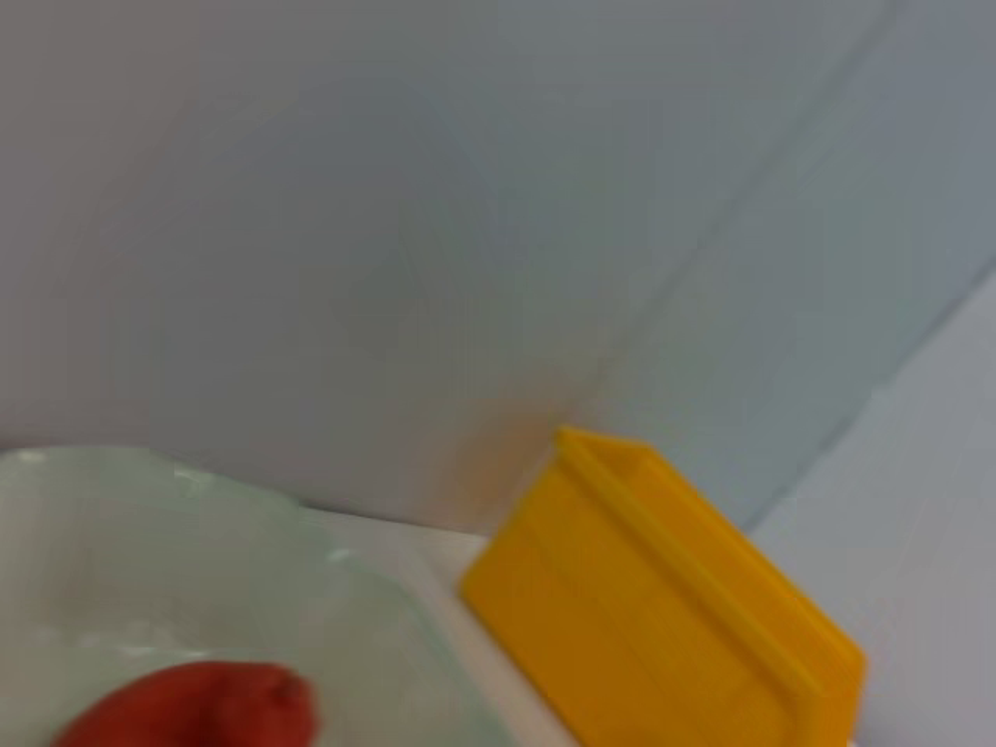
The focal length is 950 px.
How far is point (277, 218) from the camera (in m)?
0.402
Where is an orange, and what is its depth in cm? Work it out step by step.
Position in the image: (187, 710)
Edges: (95, 704), (315, 704)
Size in pixels = 315 - 95 = 220 px
Actual size ≈ 6.4 cm
Depth = focal length * actual size / size in pixels = 950 * 6.4 / 220 = 27.6 cm
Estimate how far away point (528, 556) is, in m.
0.535
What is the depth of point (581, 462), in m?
0.517
